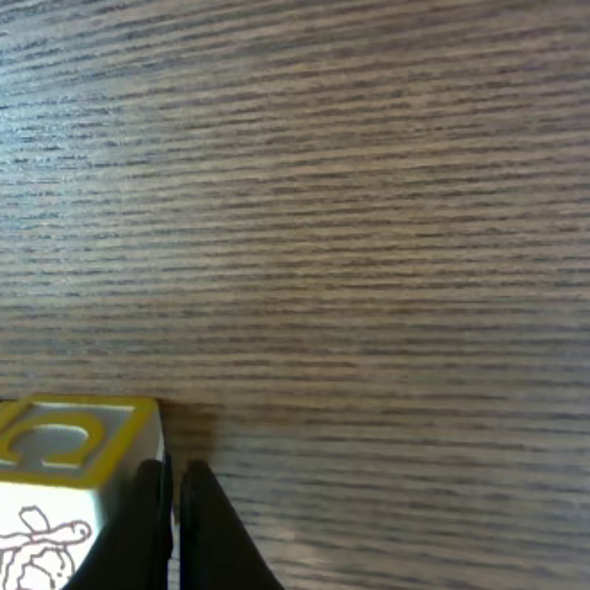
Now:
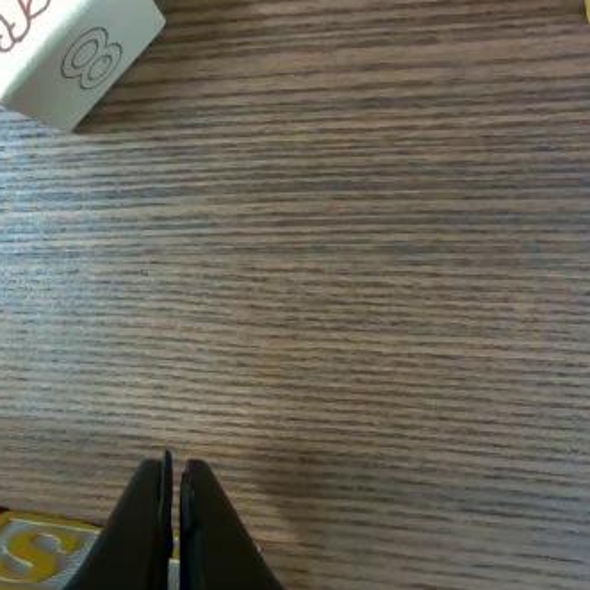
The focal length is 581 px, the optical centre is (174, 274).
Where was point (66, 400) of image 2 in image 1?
out of view
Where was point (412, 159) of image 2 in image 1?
out of view
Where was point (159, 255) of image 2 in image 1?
[3, 99]
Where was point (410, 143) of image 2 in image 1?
out of view
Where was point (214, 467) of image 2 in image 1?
[100, 331]
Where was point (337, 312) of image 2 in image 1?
[204, 138]
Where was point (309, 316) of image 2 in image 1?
[173, 147]
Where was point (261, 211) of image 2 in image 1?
[103, 25]
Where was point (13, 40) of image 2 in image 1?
out of view
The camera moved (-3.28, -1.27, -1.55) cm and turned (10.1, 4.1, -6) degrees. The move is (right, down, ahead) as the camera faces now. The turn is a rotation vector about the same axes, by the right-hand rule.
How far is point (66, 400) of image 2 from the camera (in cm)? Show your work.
Match in image 1: out of view, so can't triangulate
Depth ~ 13.0 cm
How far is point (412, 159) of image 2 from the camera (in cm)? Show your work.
Match in image 1: out of view, so can't triangulate
Depth ~ 10.9 cm
